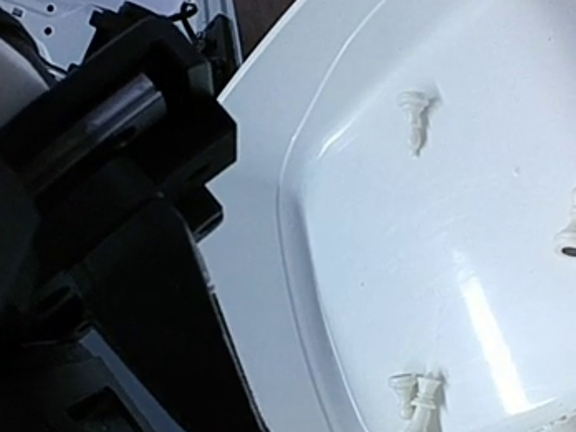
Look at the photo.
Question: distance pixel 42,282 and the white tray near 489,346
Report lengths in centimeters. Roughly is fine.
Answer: 23 cm

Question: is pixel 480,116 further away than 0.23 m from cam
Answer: yes

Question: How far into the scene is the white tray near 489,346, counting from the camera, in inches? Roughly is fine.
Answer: 10 in

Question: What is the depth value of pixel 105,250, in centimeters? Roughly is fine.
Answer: 8 cm

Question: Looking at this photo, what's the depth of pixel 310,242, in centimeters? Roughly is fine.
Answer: 38 cm

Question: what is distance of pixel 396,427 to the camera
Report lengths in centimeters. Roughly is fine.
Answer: 28 cm

